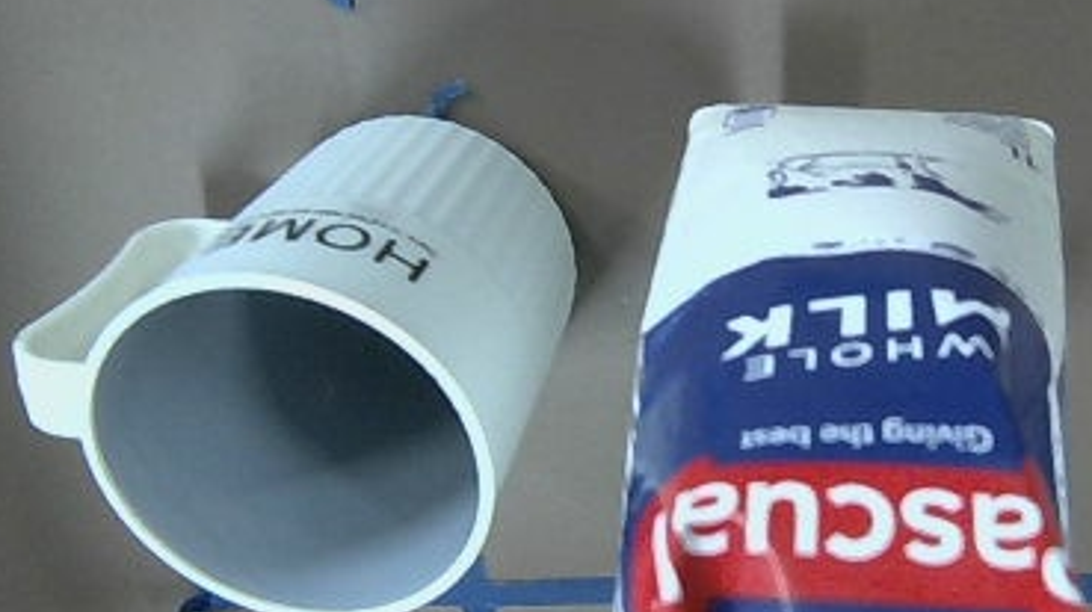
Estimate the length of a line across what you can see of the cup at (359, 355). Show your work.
Real size ~ 11.9 cm
Endpoints: (141, 539), (548, 197)
Size in pixels = sqrt((548 - 141)**2 + (539 - 197)**2) = 532 px
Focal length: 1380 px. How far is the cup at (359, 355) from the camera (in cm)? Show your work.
Distance = focal length * real size / size in pixels = 1380 * 11.9 / 532 = 30.9 cm
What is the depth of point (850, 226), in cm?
18.9
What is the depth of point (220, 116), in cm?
34.3
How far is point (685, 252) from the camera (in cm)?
20.4
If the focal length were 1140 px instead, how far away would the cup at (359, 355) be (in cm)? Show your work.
Distance = focal length * real size / size in pixels = 1140 * 11.9 / 532 = 25.5 cm
